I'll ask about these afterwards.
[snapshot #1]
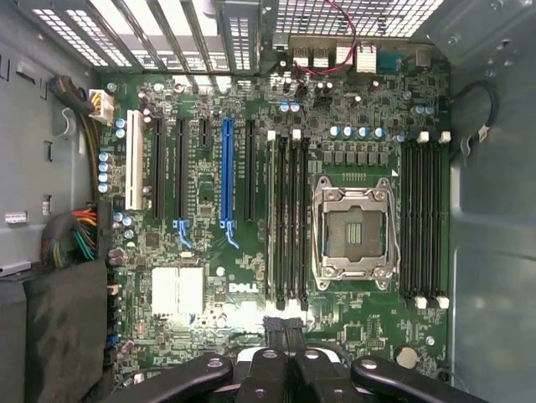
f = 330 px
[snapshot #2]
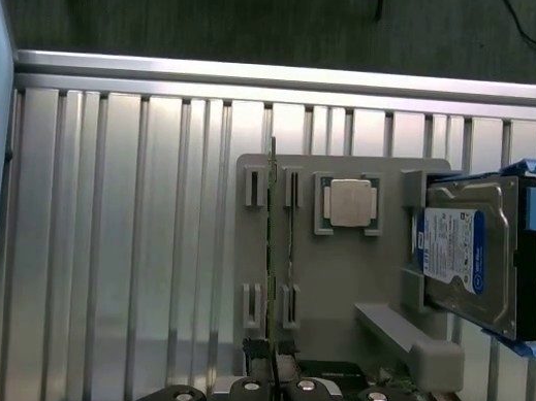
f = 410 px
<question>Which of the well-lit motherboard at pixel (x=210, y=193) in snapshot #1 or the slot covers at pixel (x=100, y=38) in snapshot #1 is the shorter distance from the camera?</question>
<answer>the slot covers</answer>
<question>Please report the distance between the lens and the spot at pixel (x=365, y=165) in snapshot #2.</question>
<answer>396 millimeters</answer>
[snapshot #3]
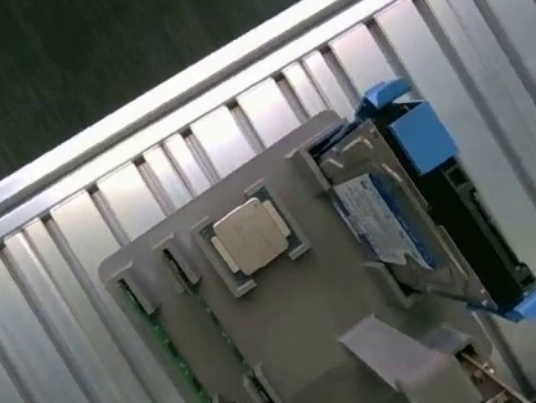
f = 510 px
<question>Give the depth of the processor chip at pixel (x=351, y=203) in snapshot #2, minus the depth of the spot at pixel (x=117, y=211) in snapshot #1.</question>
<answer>83 millimeters</answer>
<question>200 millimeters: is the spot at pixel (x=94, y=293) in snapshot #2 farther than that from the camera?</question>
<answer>yes</answer>
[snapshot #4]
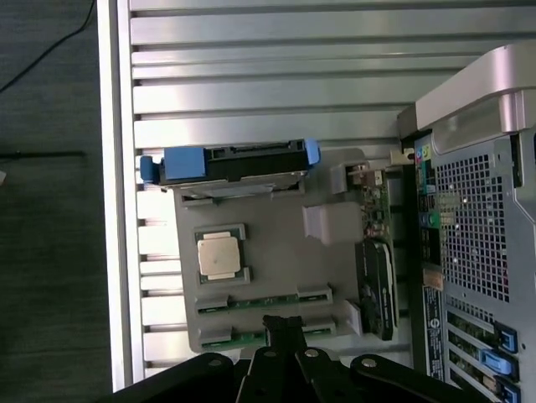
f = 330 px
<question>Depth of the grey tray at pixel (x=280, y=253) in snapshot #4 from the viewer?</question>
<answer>367 millimeters</answer>
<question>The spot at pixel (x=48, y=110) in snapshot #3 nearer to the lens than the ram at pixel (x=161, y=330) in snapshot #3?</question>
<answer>no</answer>
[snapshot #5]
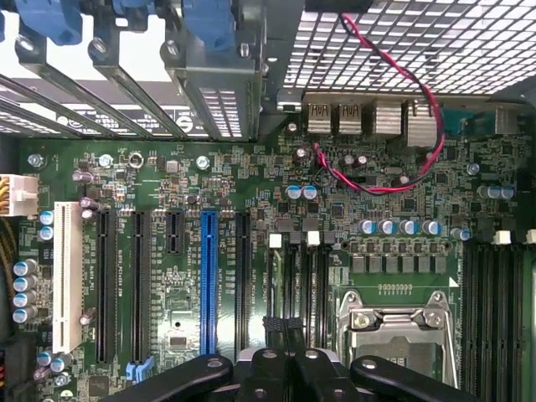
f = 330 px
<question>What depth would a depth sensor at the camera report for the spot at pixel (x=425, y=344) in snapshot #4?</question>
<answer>360 millimeters</answer>
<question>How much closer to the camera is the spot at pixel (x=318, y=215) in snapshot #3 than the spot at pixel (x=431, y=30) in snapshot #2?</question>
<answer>938 millimeters</answer>
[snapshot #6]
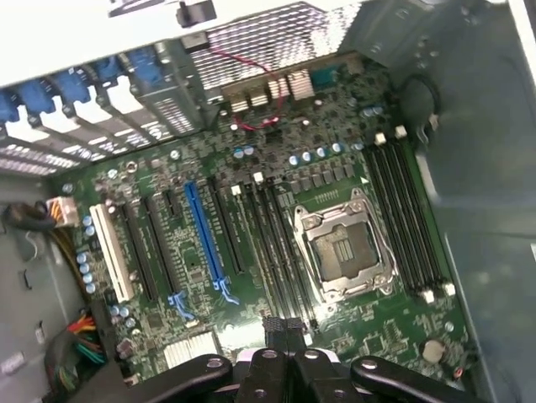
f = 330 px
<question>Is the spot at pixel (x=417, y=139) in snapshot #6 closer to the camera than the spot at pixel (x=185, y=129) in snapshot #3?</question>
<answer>yes</answer>
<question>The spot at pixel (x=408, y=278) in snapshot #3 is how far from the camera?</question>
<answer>313 millimeters</answer>
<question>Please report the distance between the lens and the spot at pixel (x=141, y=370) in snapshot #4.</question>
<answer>367 millimeters</answer>
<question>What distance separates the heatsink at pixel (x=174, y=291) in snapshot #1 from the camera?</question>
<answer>293 millimeters</answer>
